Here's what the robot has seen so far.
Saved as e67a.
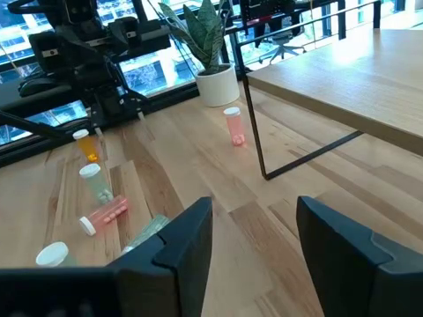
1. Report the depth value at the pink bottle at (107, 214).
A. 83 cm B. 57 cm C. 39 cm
C
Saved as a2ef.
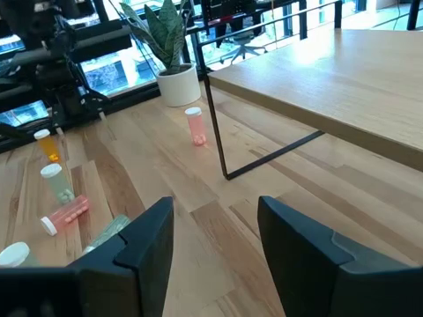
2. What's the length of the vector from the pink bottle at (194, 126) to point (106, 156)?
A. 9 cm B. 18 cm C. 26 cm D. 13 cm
B
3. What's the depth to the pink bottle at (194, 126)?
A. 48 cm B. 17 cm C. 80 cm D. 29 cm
A
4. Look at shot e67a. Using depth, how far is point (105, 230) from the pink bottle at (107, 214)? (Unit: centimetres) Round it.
2 cm
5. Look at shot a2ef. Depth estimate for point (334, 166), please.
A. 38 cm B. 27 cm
A
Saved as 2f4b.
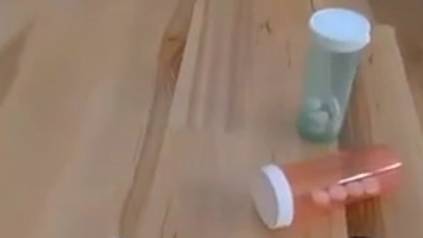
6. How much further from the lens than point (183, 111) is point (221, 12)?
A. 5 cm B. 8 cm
B
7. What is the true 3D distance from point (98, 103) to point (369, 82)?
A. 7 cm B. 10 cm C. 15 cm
C
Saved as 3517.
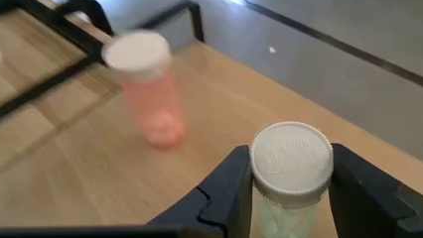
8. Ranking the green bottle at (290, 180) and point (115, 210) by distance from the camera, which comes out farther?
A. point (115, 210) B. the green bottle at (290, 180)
A
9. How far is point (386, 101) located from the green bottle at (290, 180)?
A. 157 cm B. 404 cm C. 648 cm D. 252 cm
A
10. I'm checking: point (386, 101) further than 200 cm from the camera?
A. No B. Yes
A
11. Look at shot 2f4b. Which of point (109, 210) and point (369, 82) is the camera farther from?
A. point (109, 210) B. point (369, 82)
B
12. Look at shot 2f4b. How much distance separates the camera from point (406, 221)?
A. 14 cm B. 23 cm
B
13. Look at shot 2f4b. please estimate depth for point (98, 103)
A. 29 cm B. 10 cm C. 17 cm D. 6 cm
A
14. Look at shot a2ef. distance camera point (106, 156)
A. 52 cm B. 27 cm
A
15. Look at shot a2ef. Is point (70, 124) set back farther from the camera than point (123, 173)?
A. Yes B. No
A
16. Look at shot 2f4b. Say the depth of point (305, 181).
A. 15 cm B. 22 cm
B
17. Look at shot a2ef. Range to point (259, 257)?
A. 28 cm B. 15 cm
A
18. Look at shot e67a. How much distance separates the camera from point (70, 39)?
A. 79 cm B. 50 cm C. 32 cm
B
